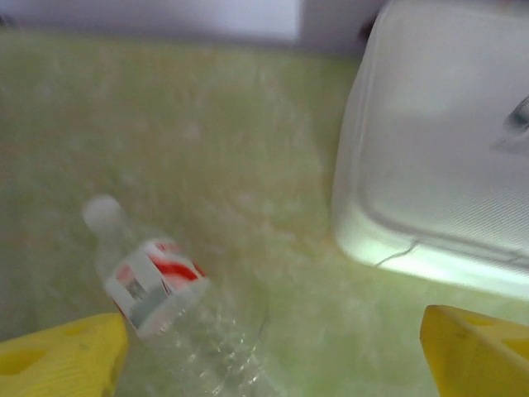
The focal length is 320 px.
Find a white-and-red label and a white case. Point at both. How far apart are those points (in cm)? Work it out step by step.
White-and-red label: pixel (157, 283), depth ≈ 23.7 cm
White case: pixel (431, 194), depth ≈ 22.4 cm
Offset in the image plane ≈ 20.6 cm
Depth offset = 23.7 - 22.4 = 1.3 cm
Total distance = √(offset in the image plane² + depth offset²) = √(20.6² + 1.3²) = 20.6 cm
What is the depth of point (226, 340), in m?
0.283
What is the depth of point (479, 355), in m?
0.069
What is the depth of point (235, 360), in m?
0.278
